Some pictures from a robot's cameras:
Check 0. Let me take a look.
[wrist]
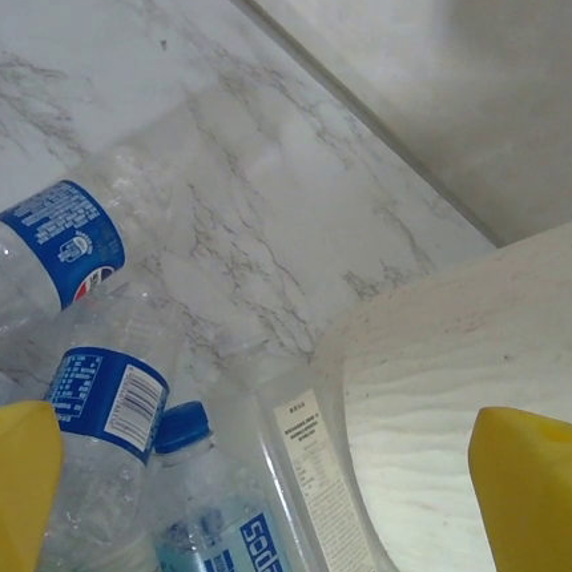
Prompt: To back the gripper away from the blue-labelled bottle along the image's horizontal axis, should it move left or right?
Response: Right.

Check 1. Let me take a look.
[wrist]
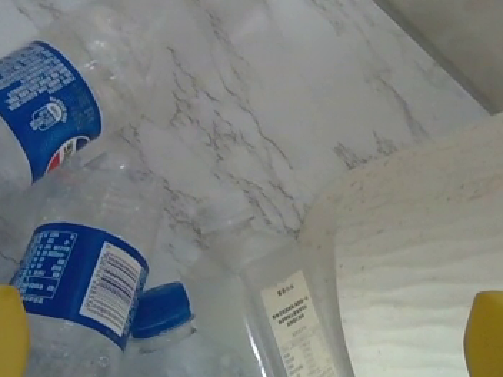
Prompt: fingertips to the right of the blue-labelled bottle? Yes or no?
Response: Yes.

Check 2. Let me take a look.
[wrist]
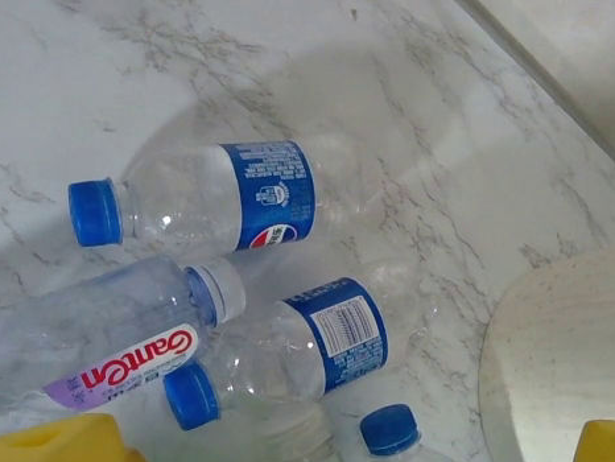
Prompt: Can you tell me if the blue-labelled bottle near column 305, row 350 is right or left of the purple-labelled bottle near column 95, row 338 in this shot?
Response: Right.

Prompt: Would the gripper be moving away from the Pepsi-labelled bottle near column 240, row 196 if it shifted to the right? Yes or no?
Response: Yes.

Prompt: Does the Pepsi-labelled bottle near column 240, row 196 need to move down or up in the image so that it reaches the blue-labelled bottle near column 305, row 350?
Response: Down.

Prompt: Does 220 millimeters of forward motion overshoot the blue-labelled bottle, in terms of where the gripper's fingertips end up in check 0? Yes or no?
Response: Yes.

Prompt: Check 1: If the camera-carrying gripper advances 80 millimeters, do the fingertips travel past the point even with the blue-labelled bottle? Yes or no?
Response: No.

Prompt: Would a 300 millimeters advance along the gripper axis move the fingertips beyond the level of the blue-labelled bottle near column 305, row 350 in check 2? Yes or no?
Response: Yes.

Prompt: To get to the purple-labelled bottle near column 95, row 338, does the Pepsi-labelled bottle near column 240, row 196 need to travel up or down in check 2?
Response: Down.

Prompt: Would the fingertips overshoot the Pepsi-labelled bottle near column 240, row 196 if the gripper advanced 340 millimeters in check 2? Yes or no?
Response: Yes.

